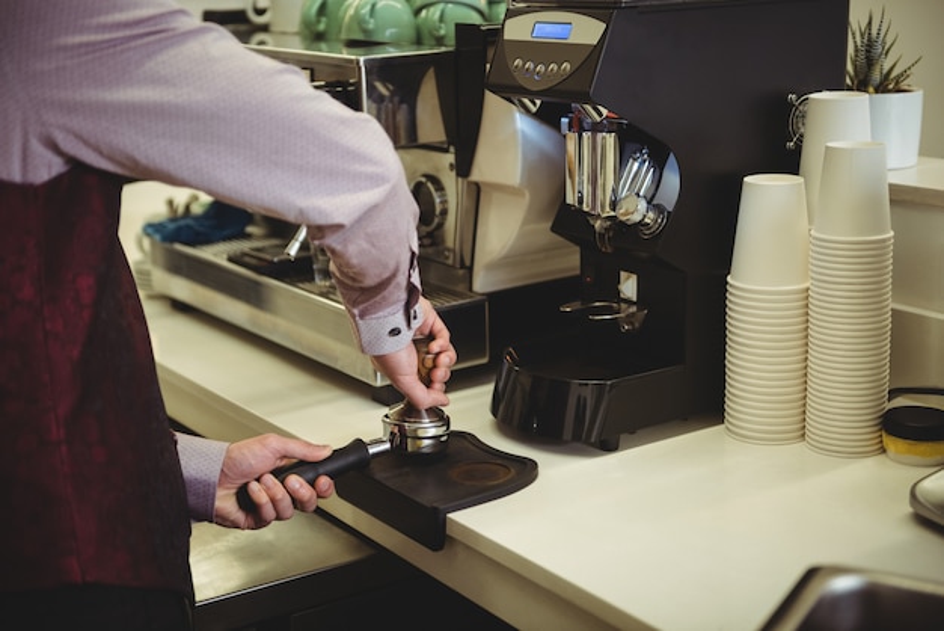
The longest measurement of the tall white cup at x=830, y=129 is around 0.5 feet.
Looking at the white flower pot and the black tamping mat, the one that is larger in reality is the black tamping mat.
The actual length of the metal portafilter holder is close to 0.7 feet.
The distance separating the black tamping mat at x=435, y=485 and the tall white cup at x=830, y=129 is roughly 1.8 feet.
